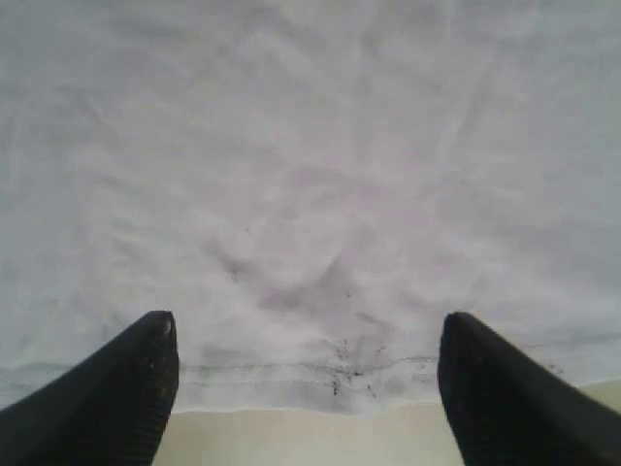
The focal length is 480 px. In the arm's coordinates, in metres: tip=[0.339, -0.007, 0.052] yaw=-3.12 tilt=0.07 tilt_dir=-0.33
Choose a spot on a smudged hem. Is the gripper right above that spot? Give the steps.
Smudged hem: pixel (320, 373)
Going straight down, the gripper lands at: (317, 237)
Gap right in the picture ~ 0.004 m
Gap up in the picture ~ -0.059 m
Picture right, in the arm's axes = (cos(yaw), sin(yaw)) = (cos(-3.12), sin(-3.12)) = (-1.000, -0.022)
Picture up, in the arm's axes = (-sin(yaw), cos(yaw)) = (0.022, -1.000)
Move = gap right * picture right + gap up * picture up = 0.004 * (-1.000, -0.022) + (-0.059) * (0.022, -1.000) = (-0.005, 0.059) m
Target = tip + move = (0.339, -0.007) + (-0.005, 0.059) = (0.334, 0.052) m
Length of the move = sqrt((-0.005)**2 + 0.059**2) = 0.059 m
Lined up (within 0.02 m)? 0.059 >= 0.02, so no
